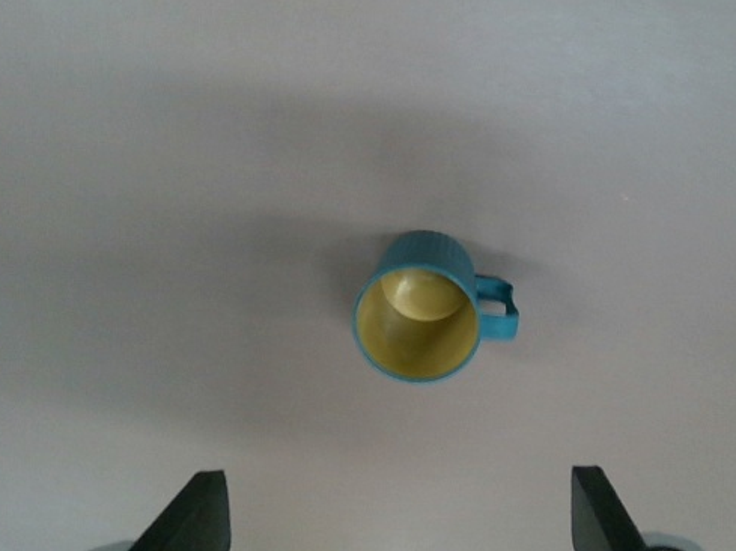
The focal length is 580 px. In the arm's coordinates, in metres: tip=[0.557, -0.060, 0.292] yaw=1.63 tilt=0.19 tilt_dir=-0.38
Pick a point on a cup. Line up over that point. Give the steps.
Cup: at (420, 310)
Spot straight below the gripper: (452, 232)
Error right in the picture ≈ -0.026 m
Error up in the picture ≈ -0.063 m
Picture right, in the arm's axes = (cos(yaw), sin(yaw)) = (cos(1.63), sin(1.63)) = (-0.059, 0.998)
Picture up, in the arm's axes = (-sin(yaw), cos(yaw)) = (-0.998, -0.059)
Move = error right × picture right + error up × picture up = -0.026 × (-0.059, 0.998) + (-0.063) × (-0.998, -0.059) = (0.064, -0.022) m
Goal = tip + move = (0.557, -0.060) + (0.064, -0.022) = (0.621, -0.082) m
Distance to move = √(0.064² + (-0.022)²) = 0.068 m
Lined up before moving (within 0.02 m)? 0.068 ≥ 0.02, so no
